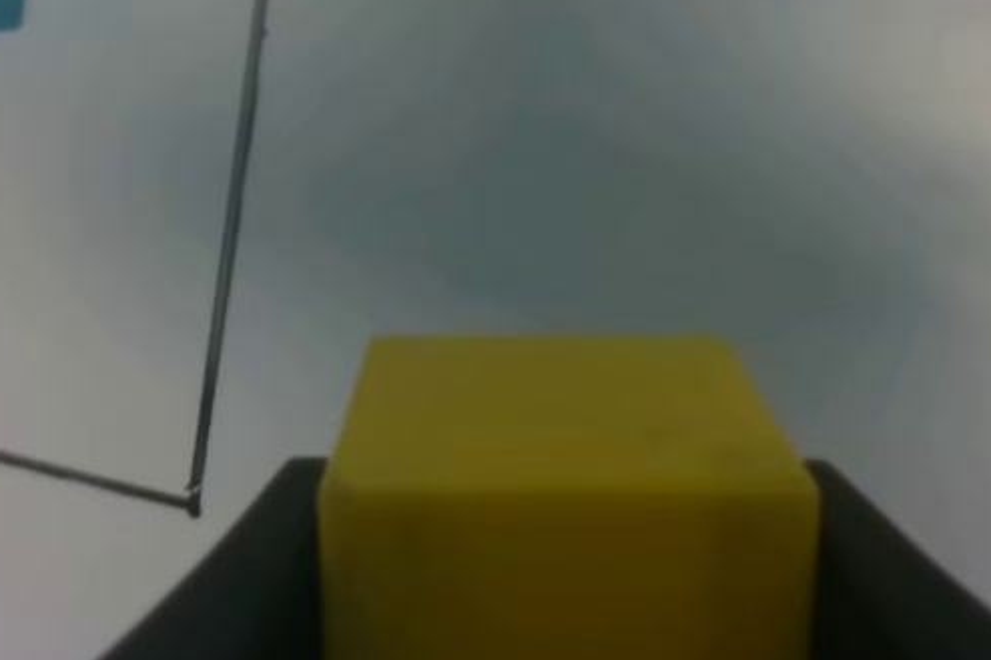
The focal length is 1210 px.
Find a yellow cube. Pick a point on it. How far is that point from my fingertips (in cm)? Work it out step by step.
Where the fingertips would meet: at (561, 504), depth ≈ 12.4 cm
Yellow cube: at (550, 510), depth ≈ 10.1 cm
Ahead = object depth − fingertip depth = 10.1 − 12.4 = -2.3 cm
Right of the fingertips ≈ -0.2 cm
Down from the fingertips ≈ -0.5 cm
Distance = √(ahead² + right² + down²) = √((-2.3)² + (-0.2)² + (-0.5)²) = 2.4 cm
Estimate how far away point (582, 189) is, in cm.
22.5
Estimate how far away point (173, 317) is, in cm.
24.6
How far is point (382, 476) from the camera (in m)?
0.10
